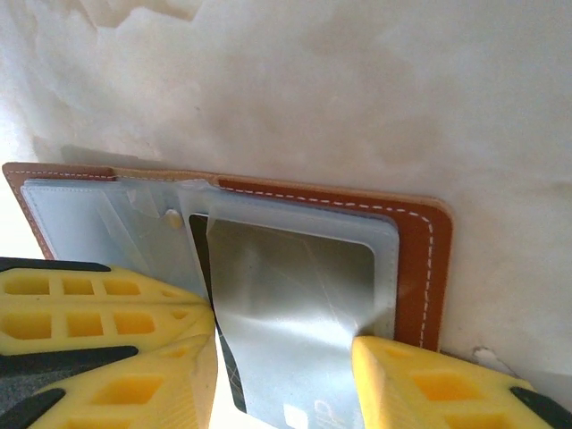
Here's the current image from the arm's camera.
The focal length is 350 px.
The spot at pixel (240, 331) and the spot at pixel (539, 150): which of them is farther from the lens?
Probably the spot at pixel (240, 331).

Which is farther away in this picture, the spot at pixel (494, 19) or the spot at pixel (165, 67)?
The spot at pixel (165, 67) lies farther out.

I'd like to know the distance between the spot at pixel (539, 150) and the spot at pixel (391, 264).
Estimated: 3.5 centimeters.

distance camera the spot at pixel (109, 82)
Approximately 10.1 centimeters.

